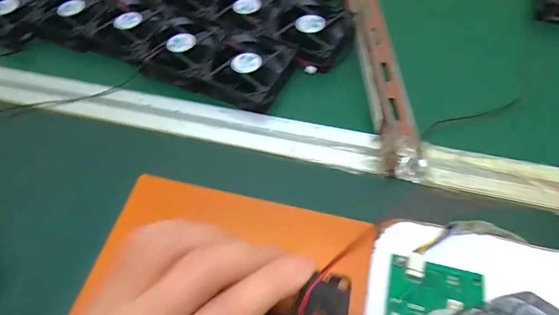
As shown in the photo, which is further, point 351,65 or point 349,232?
point 351,65

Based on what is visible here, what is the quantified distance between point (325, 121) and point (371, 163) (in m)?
0.111

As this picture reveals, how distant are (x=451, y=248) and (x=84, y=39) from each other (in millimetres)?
452

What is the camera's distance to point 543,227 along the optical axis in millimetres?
304

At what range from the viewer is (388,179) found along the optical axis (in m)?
0.334

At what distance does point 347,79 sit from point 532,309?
29.5cm

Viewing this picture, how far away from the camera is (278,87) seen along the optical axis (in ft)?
1.260

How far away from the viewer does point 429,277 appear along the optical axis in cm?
26.5

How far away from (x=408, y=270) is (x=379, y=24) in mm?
300

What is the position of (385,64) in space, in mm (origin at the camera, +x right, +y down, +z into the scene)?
(115, -101, 402)

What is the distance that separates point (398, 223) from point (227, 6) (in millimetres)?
317

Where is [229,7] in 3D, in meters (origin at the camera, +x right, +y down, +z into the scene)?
(-0.059, -0.178, 0.436)

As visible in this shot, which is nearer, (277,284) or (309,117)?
(277,284)

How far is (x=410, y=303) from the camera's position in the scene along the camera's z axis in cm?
25.8

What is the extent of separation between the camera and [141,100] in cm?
39.5

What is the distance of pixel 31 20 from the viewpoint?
0.442 m

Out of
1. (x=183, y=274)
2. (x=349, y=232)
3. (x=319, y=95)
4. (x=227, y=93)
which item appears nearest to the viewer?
(x=183, y=274)

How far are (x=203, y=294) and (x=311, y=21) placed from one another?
0.339 meters

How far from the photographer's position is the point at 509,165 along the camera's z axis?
0.334m

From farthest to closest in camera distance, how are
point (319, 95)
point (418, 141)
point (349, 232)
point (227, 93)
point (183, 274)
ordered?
1. point (319, 95)
2. point (227, 93)
3. point (418, 141)
4. point (349, 232)
5. point (183, 274)

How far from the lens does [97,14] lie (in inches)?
17.51

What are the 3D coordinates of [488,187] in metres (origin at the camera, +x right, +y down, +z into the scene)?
(0.179, 0.026, 0.315)

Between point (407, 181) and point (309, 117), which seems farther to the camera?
point (309, 117)
